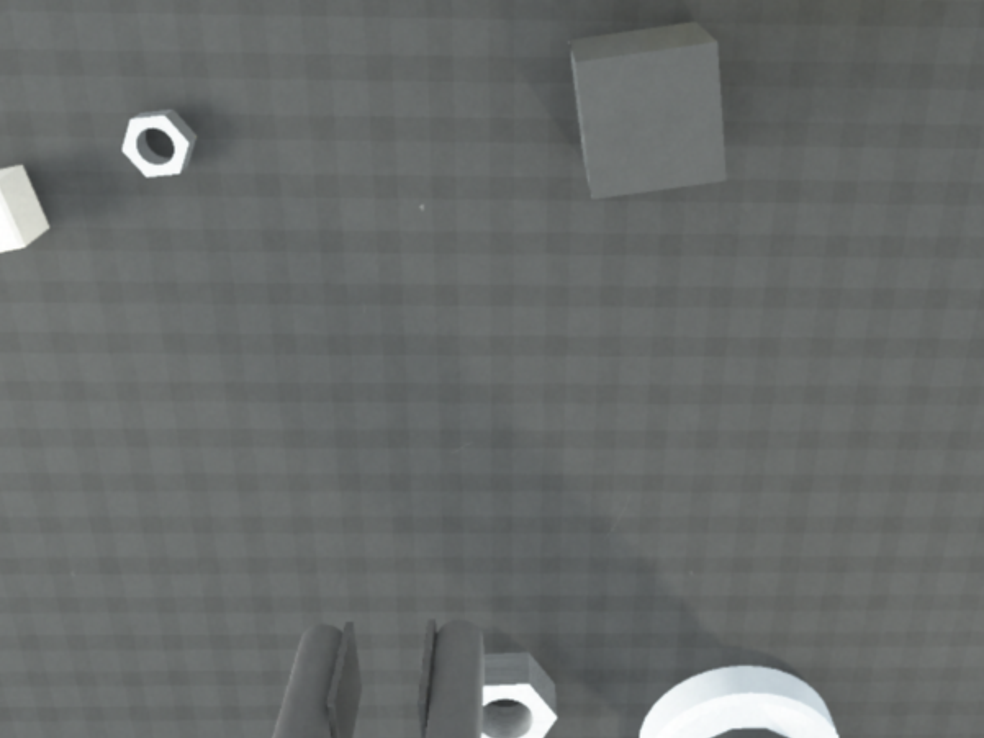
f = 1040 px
the nut at (x=516, y=719) gripper-relative location = 14 mm to the right, 230 mm down and 220 mm forward
the nut at (x=143, y=151) offset from gripper (L/R) = 107 mm to the left
in-plane offset from the gripper's centerline to the cube at (x=649, y=108) = 59 mm to the right and 46 mm up
L/R of the surface at (x=169, y=391) w.r.t. gripper = left
Own-frame vertical TCP shift toward the nut at (x=143, y=151) = up
lateral move to align with the surface at (x=9, y=532) = 190 mm to the left
end effector to the cube at (x=649, y=108) axial = 186 mm
